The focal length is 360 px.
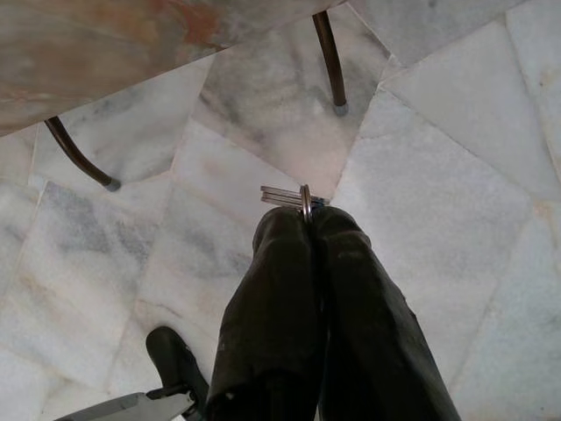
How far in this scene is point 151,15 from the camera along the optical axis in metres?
0.36

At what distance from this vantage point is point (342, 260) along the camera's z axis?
6.9cm

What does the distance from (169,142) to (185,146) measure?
3.4cm

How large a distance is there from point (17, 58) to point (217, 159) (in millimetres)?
365

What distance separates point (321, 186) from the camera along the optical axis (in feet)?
2.18

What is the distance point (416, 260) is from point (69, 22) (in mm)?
610

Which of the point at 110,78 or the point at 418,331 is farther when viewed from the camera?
the point at 110,78

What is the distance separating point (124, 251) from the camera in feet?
2.31

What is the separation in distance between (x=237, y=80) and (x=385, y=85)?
0.28 m

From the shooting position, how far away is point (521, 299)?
0.62 meters

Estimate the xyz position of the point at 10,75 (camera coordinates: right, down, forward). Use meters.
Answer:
(-0.289, -0.140, 0.378)

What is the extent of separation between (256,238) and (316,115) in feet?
2.01

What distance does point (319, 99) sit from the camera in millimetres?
670

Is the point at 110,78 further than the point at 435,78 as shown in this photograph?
No

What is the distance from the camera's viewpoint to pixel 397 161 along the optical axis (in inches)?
25.63

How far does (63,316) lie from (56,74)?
53.0cm

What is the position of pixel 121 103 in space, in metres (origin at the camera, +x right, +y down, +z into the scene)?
(-0.323, -0.210, 0.716)

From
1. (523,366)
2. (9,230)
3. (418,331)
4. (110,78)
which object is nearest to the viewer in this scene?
(418,331)

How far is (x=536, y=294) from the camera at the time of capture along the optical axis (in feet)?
2.03

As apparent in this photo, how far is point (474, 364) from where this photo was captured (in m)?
0.63

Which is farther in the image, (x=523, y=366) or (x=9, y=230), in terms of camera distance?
(x=9, y=230)

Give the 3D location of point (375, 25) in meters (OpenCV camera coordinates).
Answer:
(0.181, -0.341, 0.663)

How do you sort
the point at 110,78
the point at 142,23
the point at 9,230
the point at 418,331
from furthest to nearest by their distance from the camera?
1. the point at 9,230
2. the point at 110,78
3. the point at 142,23
4. the point at 418,331
